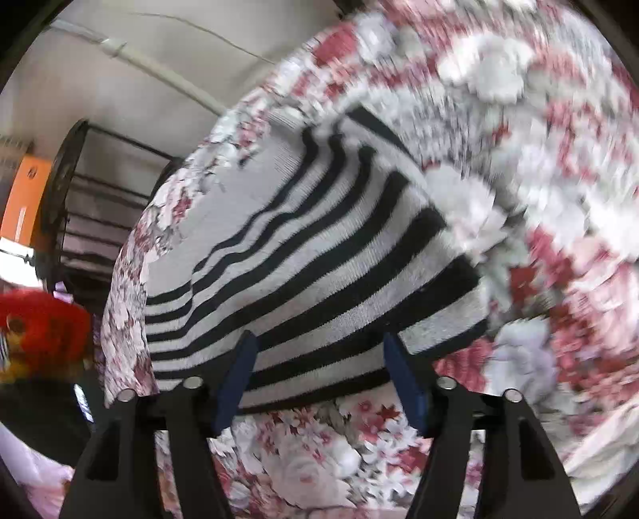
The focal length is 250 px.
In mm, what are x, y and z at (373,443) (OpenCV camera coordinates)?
(35, 116, 133)

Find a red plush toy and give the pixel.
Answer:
(40, 331)

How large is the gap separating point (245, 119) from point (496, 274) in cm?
31.1

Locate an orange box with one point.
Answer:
[28, 196]

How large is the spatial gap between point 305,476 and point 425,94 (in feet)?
1.093

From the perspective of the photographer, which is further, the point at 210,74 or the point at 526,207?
the point at 210,74

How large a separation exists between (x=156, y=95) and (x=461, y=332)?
0.902 meters

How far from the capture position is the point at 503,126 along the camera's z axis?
0.113m

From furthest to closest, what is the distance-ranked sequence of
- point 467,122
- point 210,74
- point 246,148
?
1. point 210,74
2. point 246,148
3. point 467,122

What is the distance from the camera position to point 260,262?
8.30 inches

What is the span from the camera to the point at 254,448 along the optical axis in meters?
0.196

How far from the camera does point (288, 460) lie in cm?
16.8

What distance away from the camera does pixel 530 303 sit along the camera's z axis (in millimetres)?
99

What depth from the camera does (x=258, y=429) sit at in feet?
0.647

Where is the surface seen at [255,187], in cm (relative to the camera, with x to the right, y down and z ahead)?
(-6.8, -8.7, 23.9)

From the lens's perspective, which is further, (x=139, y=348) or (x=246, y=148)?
(x=139, y=348)

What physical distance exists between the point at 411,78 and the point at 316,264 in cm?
18.7

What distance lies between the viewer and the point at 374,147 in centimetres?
15.9

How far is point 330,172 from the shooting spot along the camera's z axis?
185 mm
